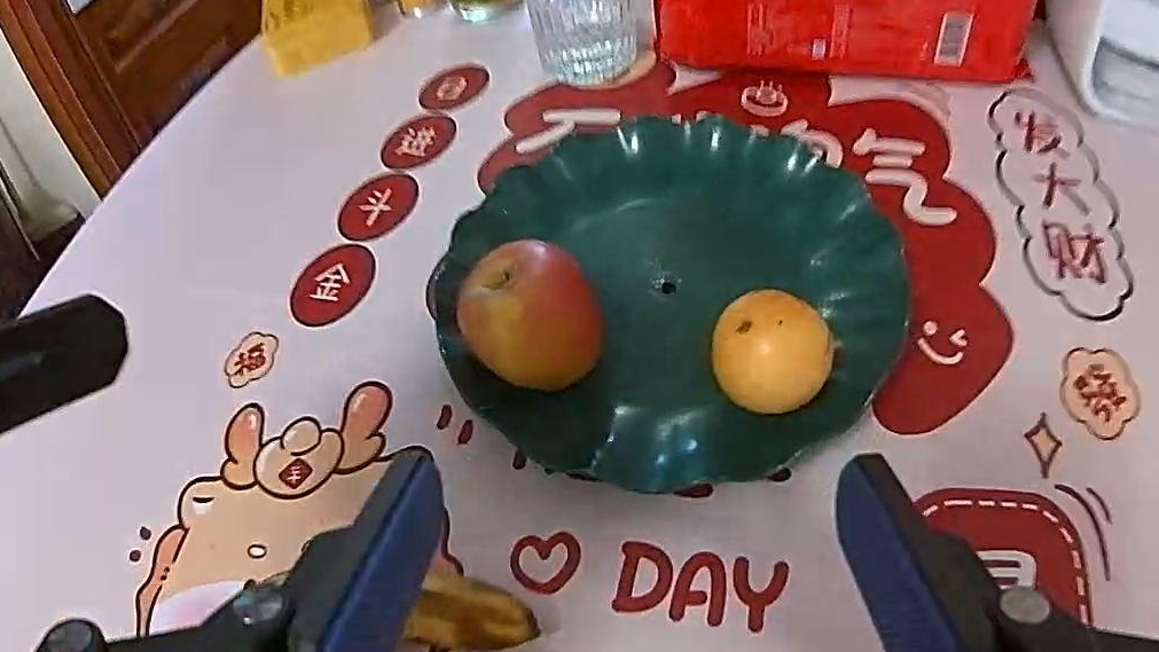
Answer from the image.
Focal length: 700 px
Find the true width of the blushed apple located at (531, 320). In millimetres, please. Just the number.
60

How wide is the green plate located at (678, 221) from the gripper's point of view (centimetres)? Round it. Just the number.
23

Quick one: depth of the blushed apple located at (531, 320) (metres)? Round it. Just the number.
0.29

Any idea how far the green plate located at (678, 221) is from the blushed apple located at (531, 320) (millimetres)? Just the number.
132

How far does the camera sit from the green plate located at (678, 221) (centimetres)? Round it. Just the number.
40

